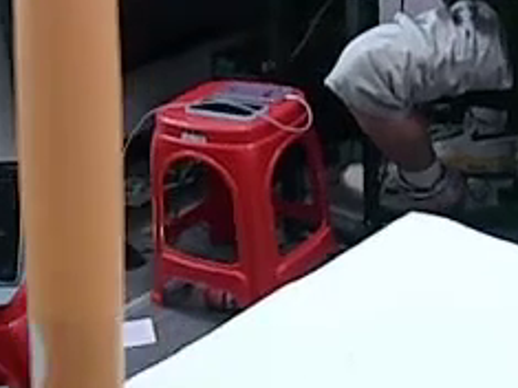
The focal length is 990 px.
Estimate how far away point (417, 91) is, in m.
2.215
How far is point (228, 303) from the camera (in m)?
2.395
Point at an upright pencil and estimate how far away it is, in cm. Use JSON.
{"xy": [65, 38], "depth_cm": 10.8}
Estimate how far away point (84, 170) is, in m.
0.113
